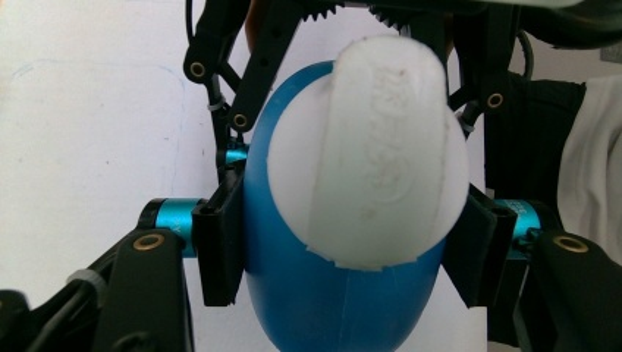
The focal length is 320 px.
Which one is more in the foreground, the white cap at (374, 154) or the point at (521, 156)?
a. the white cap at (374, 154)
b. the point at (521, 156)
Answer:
a.
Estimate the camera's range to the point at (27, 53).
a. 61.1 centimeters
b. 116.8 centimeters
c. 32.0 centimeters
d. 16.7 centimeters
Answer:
c.
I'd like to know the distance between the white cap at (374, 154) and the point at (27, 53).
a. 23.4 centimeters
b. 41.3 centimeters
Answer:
b.
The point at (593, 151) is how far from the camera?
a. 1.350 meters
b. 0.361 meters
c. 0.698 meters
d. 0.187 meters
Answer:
b.
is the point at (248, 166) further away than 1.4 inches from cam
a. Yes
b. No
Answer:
a.
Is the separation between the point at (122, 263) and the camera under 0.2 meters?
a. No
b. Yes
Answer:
b.
